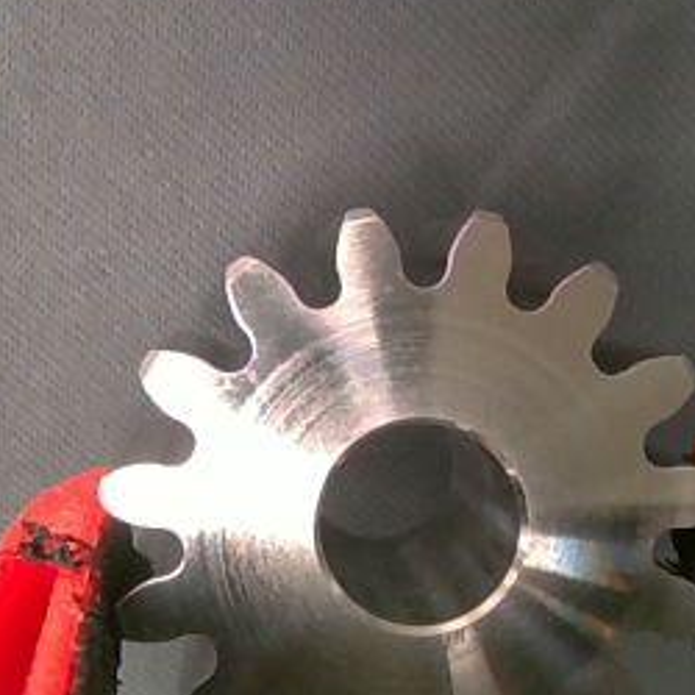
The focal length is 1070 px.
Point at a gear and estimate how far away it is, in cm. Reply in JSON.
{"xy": [410, 685], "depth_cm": 7.9}
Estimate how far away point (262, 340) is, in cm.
8.2
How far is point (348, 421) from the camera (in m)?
0.08
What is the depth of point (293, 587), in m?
0.08
